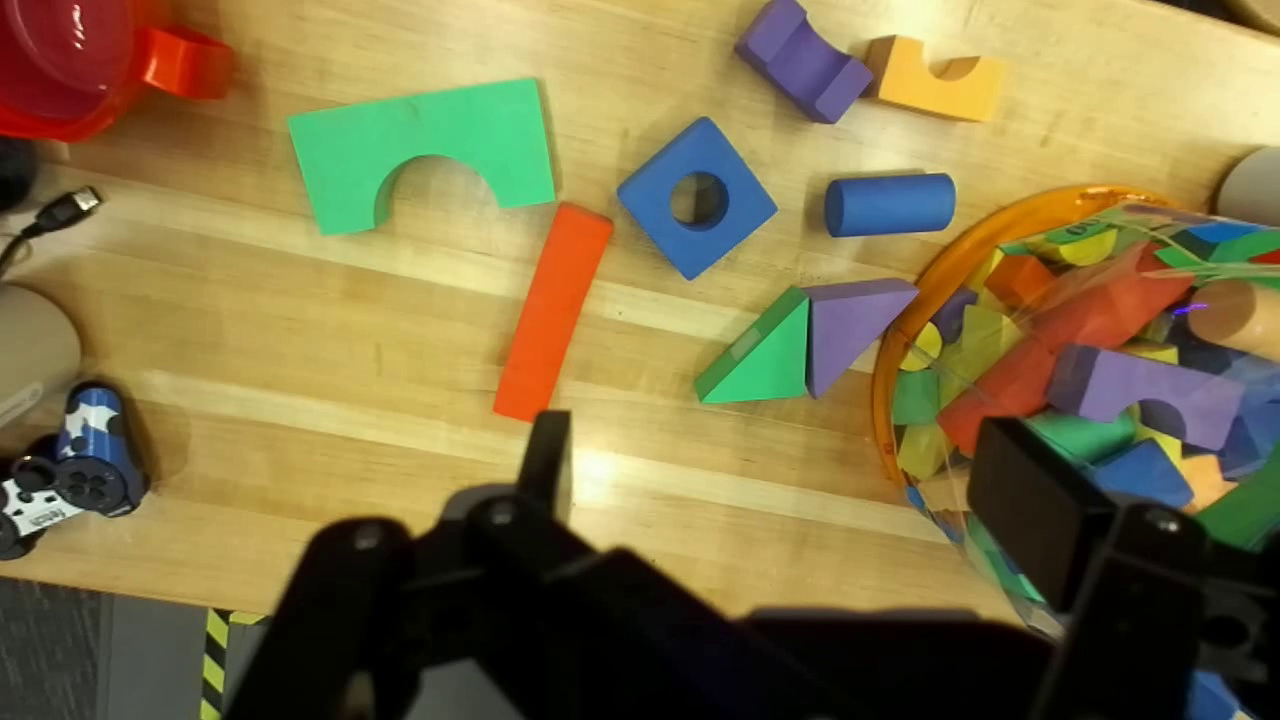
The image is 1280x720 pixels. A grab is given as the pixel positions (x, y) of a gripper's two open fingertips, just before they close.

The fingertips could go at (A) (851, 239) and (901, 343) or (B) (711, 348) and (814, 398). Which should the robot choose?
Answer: B

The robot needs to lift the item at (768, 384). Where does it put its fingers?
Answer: [[732, 321], [805, 403]]

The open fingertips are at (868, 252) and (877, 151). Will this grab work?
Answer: Yes

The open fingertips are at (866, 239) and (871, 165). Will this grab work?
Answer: Yes

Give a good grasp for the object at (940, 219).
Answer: [[879, 244], [884, 159]]

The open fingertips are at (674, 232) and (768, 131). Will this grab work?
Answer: No

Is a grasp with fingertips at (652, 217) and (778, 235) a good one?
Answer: No

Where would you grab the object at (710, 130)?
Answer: [[641, 238], [746, 153]]

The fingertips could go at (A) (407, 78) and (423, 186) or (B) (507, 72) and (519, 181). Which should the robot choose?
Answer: A

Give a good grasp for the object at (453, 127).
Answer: [[416, 78], [438, 173]]

